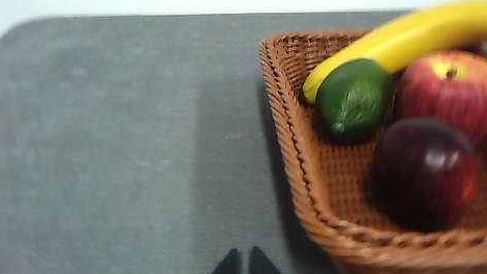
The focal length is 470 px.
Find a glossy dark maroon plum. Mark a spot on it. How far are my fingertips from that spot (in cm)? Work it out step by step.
Where the fingertips would meet: at (250, 262), depth ~ 12.3 cm
Glossy dark maroon plum: at (424, 173), depth ~ 27.0 cm
Forward = object depth - fingertip depth = 27.0 - 12.3 = 14.7 cm
Right of the fingertips ~ 10.0 cm
Down from the fingertips ~ -1.6 cm
Distance = sqrt(forward**2 + right**2 + down**2) = sqrt(14.7**2 + 10.0**2 + (-1.6)**2) = 17.9 cm
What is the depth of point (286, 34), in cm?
44.5
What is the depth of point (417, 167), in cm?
27.2
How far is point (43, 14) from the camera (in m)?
0.685
